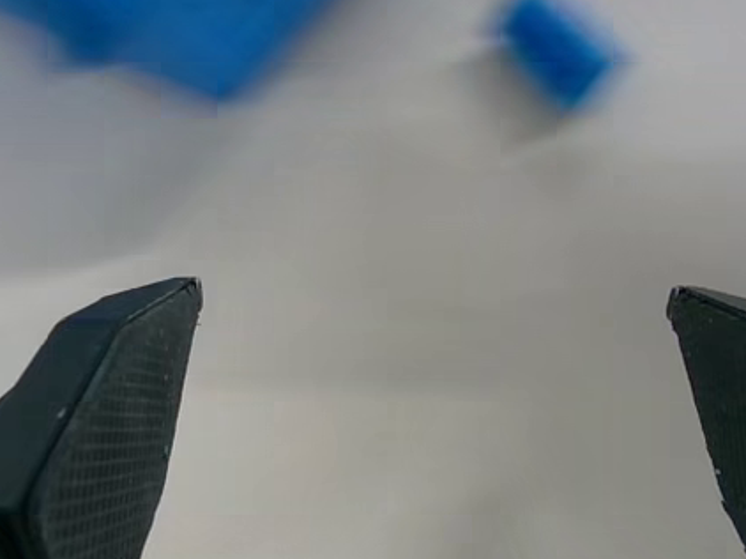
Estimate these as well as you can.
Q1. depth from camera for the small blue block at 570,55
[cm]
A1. 16.5 centimetres.

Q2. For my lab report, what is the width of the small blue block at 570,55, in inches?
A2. 0.7 inches.

